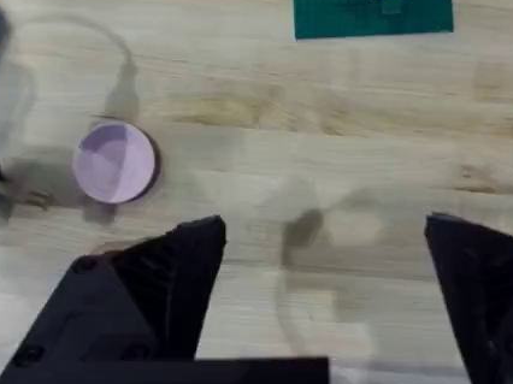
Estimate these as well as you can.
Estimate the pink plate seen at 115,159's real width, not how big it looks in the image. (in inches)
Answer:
3.2 inches
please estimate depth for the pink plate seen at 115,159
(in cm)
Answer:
43.3 centimeters
